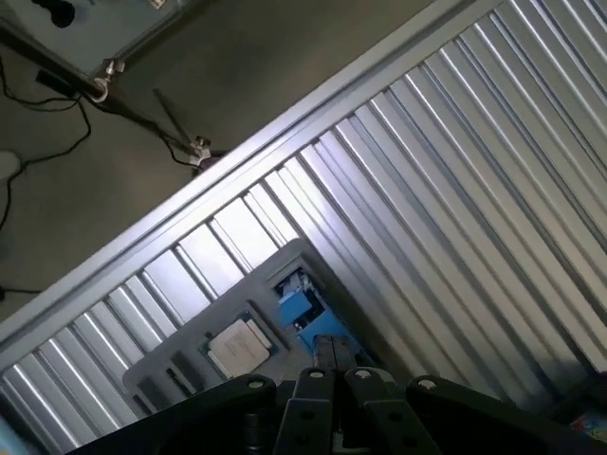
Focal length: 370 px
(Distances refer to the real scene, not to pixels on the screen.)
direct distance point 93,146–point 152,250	100.3 centimetres
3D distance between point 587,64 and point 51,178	132.0 centimetres
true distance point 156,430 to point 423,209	30.3 centimetres
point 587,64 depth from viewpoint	34.2 centimetres
